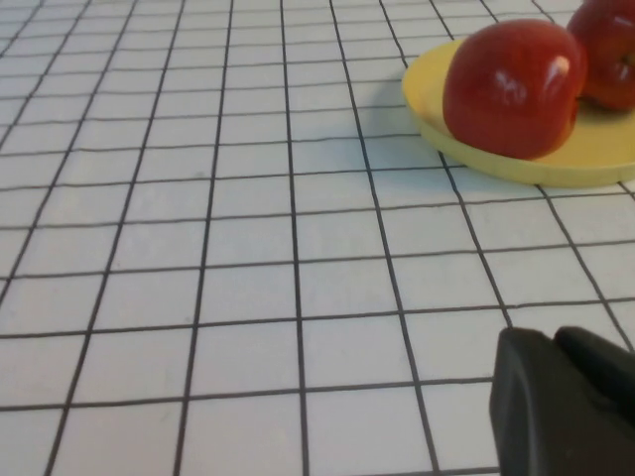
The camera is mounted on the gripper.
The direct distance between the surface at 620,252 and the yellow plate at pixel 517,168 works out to 2.8 inches.
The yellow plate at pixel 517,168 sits 13.2 inches from the camera.
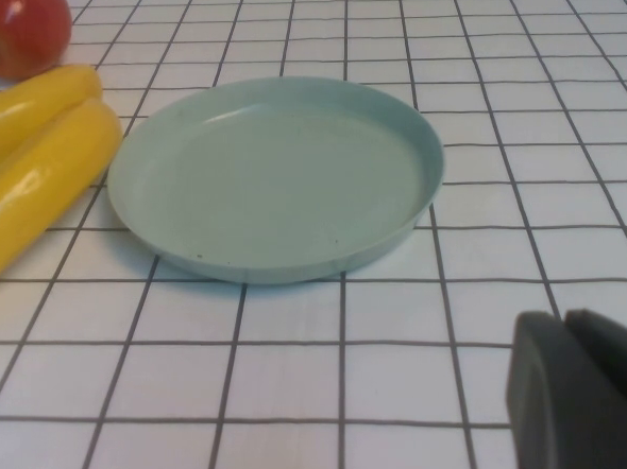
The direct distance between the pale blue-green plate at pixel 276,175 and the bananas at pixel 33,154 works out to 5.3 inches.
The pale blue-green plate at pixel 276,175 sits 15.5 inches from the camera.
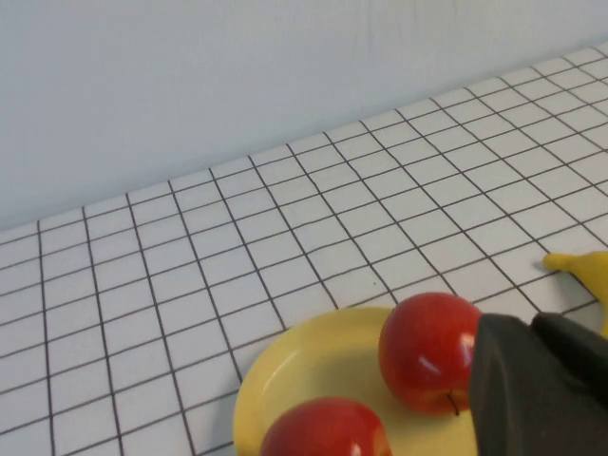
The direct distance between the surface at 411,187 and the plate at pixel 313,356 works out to 8.9 inches.
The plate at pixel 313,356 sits 17.7 inches from the camera.
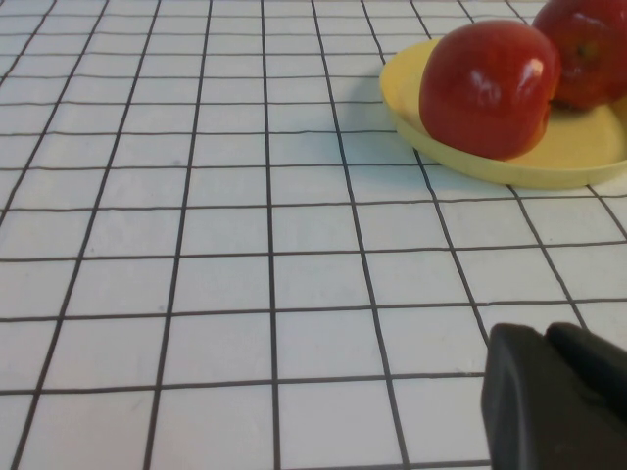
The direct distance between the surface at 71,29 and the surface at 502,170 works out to 15.2 inches.
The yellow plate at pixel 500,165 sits 13.2 inches from the camera.
